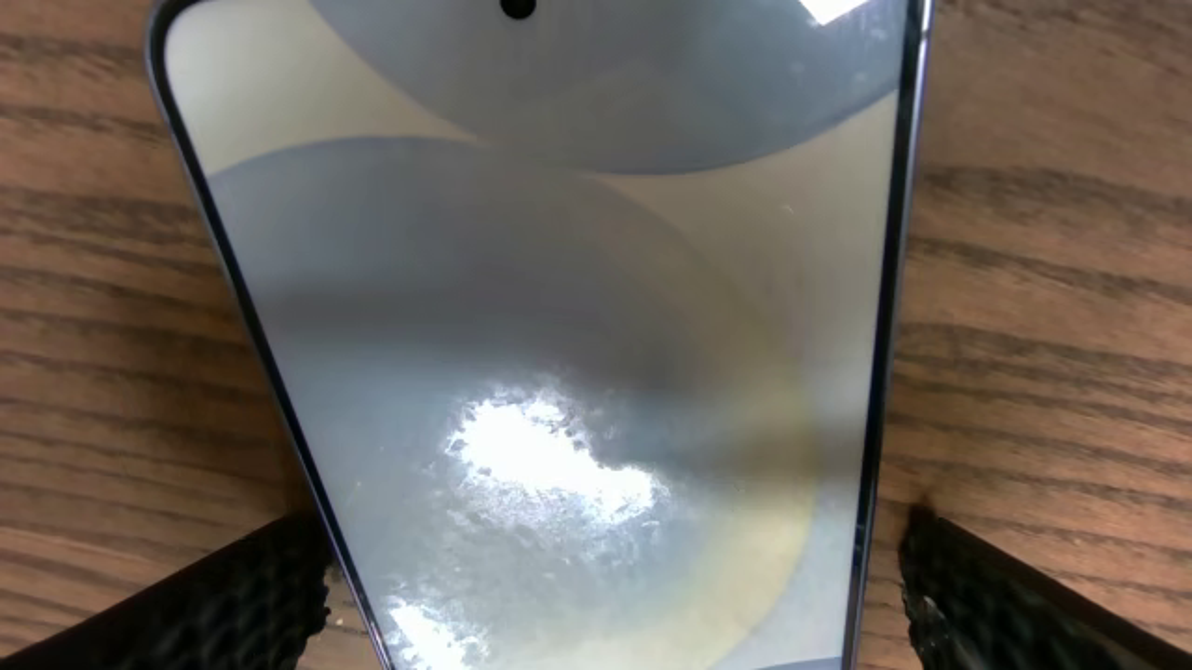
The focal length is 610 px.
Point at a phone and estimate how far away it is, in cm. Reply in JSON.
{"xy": [552, 198], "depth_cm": 6.8}
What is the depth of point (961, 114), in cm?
6.7
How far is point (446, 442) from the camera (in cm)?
8.3
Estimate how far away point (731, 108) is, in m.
0.064
